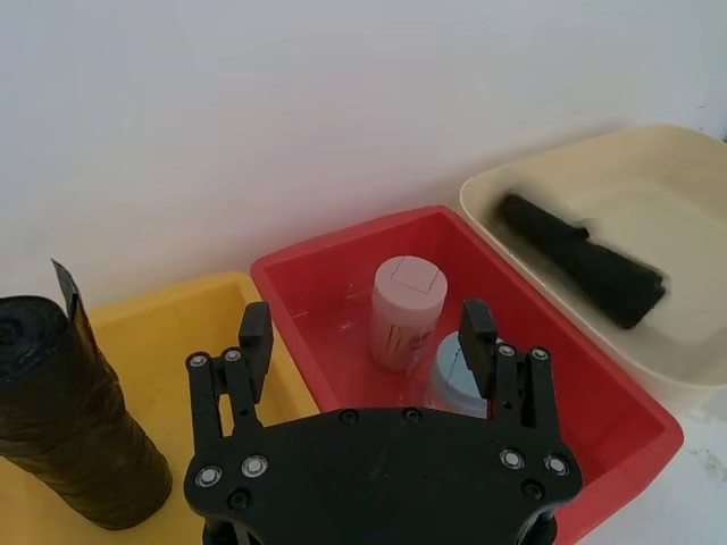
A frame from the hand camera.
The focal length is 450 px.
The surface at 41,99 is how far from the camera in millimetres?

221

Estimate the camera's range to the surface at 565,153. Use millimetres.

503

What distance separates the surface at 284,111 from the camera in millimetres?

304

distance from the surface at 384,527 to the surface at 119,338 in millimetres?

268

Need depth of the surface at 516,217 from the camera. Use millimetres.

472

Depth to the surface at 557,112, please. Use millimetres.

492

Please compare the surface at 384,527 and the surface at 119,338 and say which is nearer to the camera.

surface at 384,527

